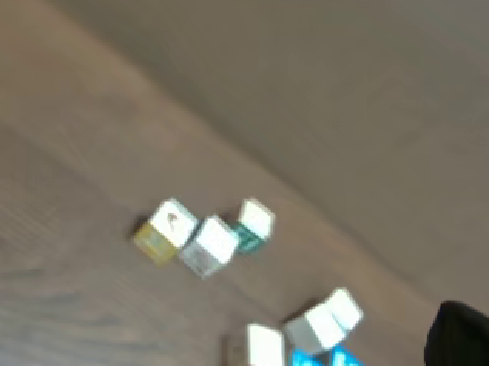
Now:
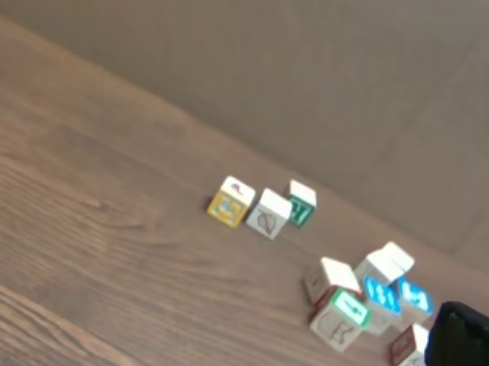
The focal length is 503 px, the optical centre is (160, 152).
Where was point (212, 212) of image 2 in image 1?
[137, 243]
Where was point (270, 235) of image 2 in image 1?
[202, 274]
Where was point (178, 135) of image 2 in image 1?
[127, 115]
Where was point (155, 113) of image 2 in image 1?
[106, 80]
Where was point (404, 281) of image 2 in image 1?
[340, 351]
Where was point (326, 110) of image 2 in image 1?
[312, 107]
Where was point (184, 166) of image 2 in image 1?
[122, 166]
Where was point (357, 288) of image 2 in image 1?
out of view
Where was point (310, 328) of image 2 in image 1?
out of view
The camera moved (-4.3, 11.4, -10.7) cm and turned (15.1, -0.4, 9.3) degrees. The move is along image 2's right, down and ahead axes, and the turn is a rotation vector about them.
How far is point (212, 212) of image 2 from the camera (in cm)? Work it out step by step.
In image 1: (137, 243)
Lens distortion: small
With the camera's turn undone = (137, 243) rotated by (-15.1, 0.4, -9.3) degrees = (166, 392)
Shift in y = 392 − 212 = 180 px
Pixels from centre = 392 − 152 = 240 px
Depth = (focal length × move down − pixels from centre × move ahead) / shift = (503 × 11.4 − 240 × (-10.7)) / 180 = (5734.2 − (-2568)) / 180 = 8302.2 / 180 = 46.1 cm
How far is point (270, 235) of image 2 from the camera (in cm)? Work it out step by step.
In image 1: (202, 274)
Lens distortion: small
With the camera's turn undone = (202, 274) rotated by (-15.1, 0.4, -9.3) degrees = (243, 417)
Shift in y = 417 − 235 = 182 px
Pixels from centre = 417 − 152 = 265 px
Depth = (focal length × move down − pixels from centre × move ahead) / shift = (503 × 11.4 − 265 × (-10.7)) / 182 = (5734.2 − (-2835.5)) / 182 = 8569.7 / 182 = 47.1 cm
